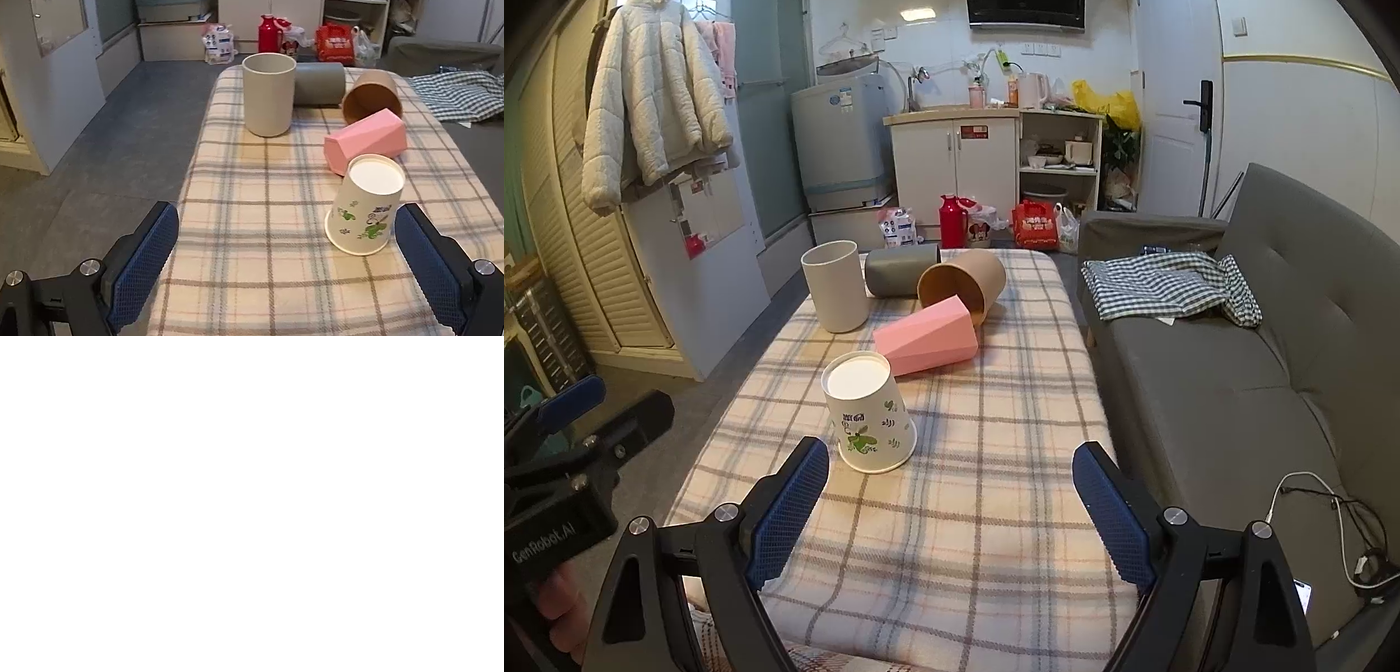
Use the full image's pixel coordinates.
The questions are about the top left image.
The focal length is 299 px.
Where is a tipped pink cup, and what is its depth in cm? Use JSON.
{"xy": [365, 140], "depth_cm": 34.8}
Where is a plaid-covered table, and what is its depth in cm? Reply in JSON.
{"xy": [259, 302], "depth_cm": 22.5}
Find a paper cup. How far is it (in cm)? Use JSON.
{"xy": [365, 203], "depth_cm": 24.2}
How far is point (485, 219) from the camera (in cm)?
30.1
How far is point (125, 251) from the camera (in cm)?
7.4
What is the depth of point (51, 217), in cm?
79.3
